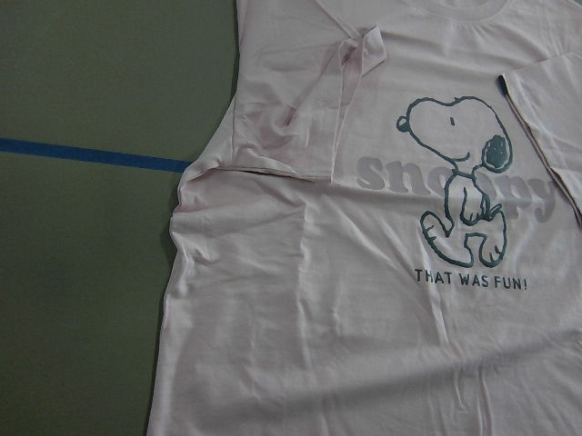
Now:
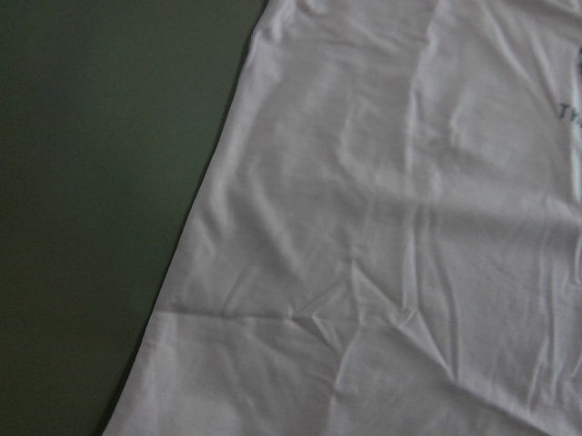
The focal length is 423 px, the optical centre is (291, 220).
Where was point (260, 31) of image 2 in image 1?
[169, 294]
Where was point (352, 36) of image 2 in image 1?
[242, 271]
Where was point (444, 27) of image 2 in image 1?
[312, 239]
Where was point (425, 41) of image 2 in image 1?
[300, 255]
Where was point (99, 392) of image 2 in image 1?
out of view
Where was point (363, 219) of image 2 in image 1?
[282, 419]
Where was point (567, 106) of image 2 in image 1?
[421, 270]
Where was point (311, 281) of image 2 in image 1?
out of view
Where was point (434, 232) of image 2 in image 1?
[340, 410]
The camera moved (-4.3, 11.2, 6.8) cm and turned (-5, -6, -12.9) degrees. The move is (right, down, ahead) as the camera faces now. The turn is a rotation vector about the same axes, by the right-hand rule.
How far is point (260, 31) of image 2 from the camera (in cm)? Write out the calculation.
In image 1: (169, 294)
Lens distortion: small
With the camera's turn undone = (169, 294) rotated by (5, 6, 12.9) degrees = (207, 232)
Shift in y = 232 - 31 = 201 px
Pixels from centre = 232 - 220 = 12 px
Depth = (focal length × move down - pixels from centre × move ahead) / shift = (423 × 11.2 - 12 × 6.8) / 201 = (4737.6 - 81.6) / 201 = 4656 / 201 = 23.2 cm
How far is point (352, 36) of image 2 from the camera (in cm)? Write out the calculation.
In image 1: (242, 271)
Lens distortion: small
With the camera's turn undone = (242, 271) rotated by (5, 6, 12.9) degrees = (280, 227)
Shift in y = 227 - 36 = 191 px
Pixels from centre = 227 - 220 = 7 px
Depth = (focal length × move down - pixels from centre × move ahead) / shift = (423 × 11.2 - 7 × 6.8) / 191 = (4737.6 - 47.6) / 191 = 4690 / 191 = 24.6 cm
